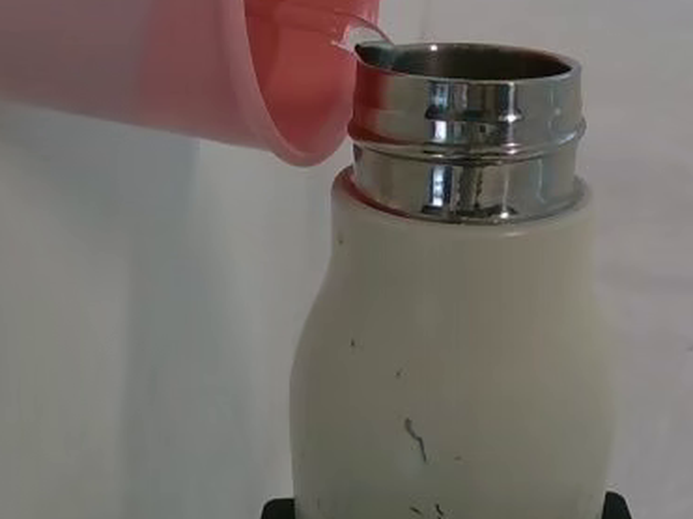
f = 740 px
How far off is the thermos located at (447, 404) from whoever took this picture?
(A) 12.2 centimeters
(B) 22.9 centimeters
(A) 12.2 centimeters
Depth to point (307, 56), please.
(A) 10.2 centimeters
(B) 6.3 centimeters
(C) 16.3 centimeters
(C) 16.3 centimeters
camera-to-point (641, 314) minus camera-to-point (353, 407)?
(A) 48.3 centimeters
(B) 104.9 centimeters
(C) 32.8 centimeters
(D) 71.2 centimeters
(C) 32.8 centimeters
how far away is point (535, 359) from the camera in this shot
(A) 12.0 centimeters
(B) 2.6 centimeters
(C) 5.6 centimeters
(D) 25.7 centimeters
(A) 12.0 centimeters
